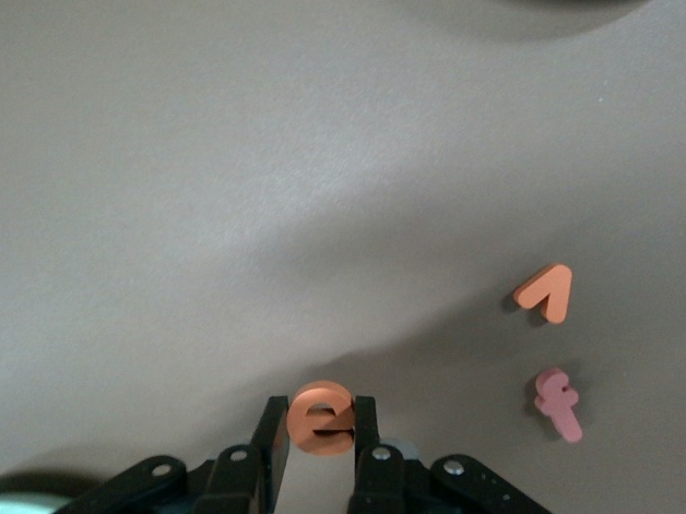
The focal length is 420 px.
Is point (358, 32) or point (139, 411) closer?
point (358, 32)

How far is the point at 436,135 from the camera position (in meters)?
0.184

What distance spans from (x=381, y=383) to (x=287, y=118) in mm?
128

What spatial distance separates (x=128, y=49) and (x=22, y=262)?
4.40 inches

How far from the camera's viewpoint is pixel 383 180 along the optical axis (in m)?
0.187

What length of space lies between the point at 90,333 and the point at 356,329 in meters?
0.129

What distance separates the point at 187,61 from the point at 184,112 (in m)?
0.022

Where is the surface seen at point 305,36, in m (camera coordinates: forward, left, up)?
(0.182, 0.016, 0.095)

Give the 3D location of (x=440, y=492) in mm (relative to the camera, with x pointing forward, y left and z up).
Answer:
(104, -24, -59)

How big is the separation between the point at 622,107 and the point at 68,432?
0.299 m

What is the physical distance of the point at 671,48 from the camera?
6.87 inches

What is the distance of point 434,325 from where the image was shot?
0.635 ft

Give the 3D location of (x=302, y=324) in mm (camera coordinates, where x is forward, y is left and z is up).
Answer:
(197, 19, -31)

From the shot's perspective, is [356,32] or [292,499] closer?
[356,32]

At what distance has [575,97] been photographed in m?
0.179

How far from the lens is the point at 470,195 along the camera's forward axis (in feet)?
0.610

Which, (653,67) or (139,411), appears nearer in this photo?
(653,67)

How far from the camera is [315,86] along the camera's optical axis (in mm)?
185

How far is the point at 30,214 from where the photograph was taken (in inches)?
7.82

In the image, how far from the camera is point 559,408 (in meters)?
0.187

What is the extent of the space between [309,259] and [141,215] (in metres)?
0.081
